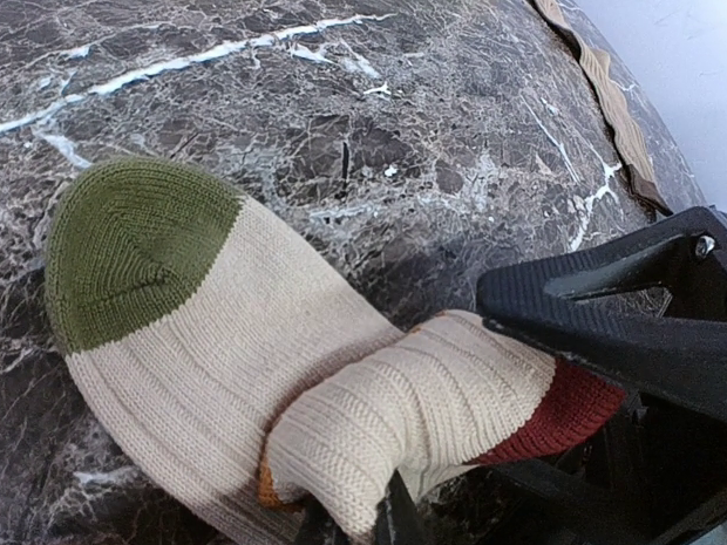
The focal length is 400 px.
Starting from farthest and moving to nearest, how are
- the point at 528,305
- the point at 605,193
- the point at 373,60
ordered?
the point at 605,193, the point at 373,60, the point at 528,305

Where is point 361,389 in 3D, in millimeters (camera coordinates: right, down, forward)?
(0, 25, 85)

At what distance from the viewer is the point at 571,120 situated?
0.880 ft

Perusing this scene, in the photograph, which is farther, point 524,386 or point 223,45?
point 223,45

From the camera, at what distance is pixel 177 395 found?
89 millimetres

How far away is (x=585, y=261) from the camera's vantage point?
0.284 ft

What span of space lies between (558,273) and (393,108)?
4.50 inches

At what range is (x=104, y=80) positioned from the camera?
0.110 m

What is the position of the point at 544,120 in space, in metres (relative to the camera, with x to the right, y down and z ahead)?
(0.123, -0.103, 0.241)

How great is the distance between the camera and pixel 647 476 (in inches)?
3.70

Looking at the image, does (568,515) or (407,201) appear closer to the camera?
(568,515)

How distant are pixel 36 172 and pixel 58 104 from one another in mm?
28

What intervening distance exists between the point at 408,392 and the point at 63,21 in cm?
18.3

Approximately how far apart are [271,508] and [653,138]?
560 millimetres

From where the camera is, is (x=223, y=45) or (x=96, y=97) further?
(x=223, y=45)

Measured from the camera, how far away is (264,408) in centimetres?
9.5

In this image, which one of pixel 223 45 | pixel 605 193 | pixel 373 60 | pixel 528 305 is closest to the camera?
pixel 528 305

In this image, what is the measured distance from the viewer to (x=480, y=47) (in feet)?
0.787

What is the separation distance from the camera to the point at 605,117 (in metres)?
0.314

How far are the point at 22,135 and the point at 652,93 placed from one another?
842mm

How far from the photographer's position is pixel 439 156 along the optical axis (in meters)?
0.171

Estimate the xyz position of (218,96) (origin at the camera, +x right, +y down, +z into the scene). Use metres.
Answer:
(-0.052, -0.064, 0.129)

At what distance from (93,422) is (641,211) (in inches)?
14.64
